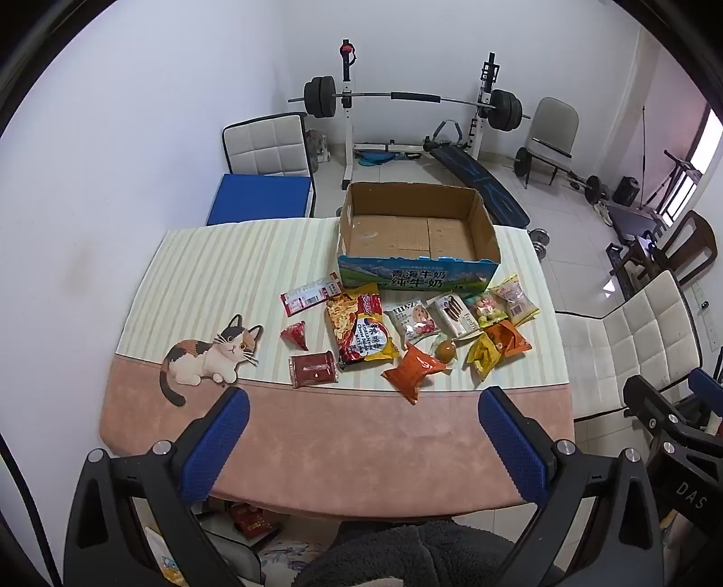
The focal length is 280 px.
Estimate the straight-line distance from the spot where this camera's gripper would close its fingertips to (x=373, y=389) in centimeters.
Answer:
41.3

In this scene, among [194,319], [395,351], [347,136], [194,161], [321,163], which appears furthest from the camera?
[321,163]

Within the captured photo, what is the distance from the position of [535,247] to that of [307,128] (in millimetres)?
1921

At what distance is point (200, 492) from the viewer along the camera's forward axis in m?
0.068

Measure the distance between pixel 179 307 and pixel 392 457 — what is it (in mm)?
640

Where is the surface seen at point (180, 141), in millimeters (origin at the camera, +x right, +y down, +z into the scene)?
(-686, -626, 741)

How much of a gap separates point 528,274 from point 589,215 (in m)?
2.248

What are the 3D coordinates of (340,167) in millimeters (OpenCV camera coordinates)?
(-191, -1184, 2143)

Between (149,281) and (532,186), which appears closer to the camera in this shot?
(149,281)

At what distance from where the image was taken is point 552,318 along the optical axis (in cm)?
58.1

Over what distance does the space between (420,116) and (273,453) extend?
7.837 feet

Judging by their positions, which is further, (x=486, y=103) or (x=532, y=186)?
(x=532, y=186)

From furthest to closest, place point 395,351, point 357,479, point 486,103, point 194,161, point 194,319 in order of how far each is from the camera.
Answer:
point 486,103 > point 194,161 > point 194,319 > point 395,351 > point 357,479

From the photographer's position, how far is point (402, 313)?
58.4cm

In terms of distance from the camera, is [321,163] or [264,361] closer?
[264,361]

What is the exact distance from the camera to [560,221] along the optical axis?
5.892 feet

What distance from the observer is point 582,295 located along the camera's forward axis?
1.441 meters

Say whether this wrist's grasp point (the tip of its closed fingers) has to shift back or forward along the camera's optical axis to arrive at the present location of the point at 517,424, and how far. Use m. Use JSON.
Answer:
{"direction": "back", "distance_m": 0.046}

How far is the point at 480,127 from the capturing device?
5.436 ft

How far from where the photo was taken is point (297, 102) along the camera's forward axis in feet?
5.679

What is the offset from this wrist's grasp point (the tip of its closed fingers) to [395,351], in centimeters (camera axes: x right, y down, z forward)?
(6.6, 5.3, 41.2)

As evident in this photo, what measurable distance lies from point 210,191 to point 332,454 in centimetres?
115.8

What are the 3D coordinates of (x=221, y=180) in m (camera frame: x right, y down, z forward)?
(-0.673, -0.606, 1.103)

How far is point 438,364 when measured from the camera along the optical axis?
0.496 m

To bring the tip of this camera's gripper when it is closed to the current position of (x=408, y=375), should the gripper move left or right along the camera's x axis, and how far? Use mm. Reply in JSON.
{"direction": "right", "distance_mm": 84}

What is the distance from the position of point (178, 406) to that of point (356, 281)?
1.664ft

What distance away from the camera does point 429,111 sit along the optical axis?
1.791 meters
